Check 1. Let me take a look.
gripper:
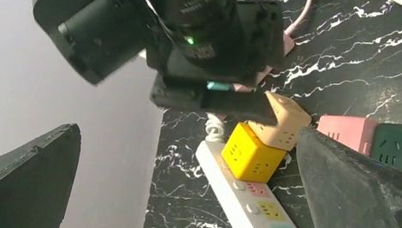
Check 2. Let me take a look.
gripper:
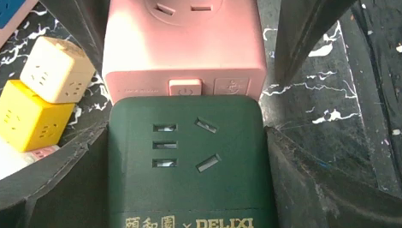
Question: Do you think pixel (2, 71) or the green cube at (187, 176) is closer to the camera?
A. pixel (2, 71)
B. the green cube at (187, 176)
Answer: B.

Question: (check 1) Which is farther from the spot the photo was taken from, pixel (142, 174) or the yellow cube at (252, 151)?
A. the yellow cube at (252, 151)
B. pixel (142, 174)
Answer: B.

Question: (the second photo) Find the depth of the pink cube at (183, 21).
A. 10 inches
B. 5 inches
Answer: B.

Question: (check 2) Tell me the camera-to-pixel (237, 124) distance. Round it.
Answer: 5 inches

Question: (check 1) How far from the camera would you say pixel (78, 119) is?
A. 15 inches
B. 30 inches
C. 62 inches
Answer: B.

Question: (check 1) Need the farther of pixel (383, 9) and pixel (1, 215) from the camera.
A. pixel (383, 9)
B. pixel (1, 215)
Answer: A.

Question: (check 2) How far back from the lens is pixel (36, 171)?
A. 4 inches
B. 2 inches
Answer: A.

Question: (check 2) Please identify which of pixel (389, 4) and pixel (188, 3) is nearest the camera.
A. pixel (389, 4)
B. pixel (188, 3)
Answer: B.

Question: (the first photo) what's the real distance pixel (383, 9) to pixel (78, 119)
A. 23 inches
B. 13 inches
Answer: A.

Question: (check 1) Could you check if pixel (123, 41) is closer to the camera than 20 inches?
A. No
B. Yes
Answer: B.

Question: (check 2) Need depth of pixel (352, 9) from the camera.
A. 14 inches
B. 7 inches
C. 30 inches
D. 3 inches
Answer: A.

